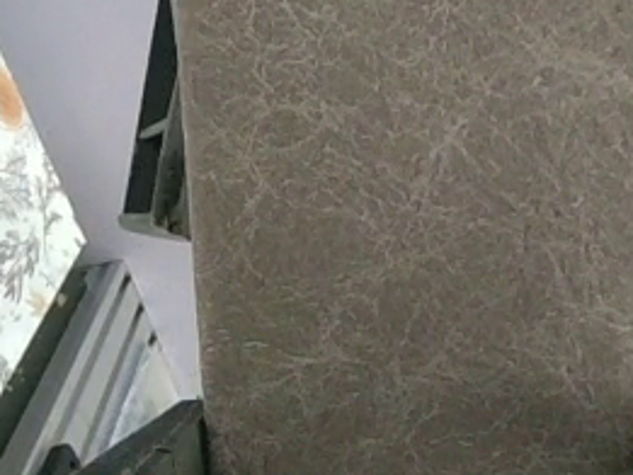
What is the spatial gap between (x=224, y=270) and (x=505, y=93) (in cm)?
4.4

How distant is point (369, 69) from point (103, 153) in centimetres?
64.2

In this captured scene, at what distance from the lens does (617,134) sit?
0.406 feet

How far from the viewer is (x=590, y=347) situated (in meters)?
0.131

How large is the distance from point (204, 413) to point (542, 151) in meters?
0.059

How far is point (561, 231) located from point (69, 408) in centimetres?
56.9

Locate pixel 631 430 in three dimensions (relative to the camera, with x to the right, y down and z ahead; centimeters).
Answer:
(4.7, 2.9, 13.5)

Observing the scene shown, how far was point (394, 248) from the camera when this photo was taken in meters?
0.128

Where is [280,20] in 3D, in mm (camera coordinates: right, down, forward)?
(-4, -27, 121)

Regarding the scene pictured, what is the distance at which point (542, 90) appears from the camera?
0.402 feet

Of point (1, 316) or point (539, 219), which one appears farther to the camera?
point (1, 316)

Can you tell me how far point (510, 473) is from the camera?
13.7cm

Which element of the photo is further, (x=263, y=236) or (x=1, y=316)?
(x=1, y=316)

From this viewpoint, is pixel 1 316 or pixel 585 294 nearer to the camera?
pixel 585 294

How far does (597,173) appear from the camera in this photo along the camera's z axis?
4.93 inches

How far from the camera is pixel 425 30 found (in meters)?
0.121

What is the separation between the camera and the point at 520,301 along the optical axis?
0.130 m

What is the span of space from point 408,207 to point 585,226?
0.97 inches

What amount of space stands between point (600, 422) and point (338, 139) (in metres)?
0.056

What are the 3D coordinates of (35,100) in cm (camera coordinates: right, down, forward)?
(-20.0, -9.8, 71.9)

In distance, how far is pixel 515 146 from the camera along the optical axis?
12.5 centimetres
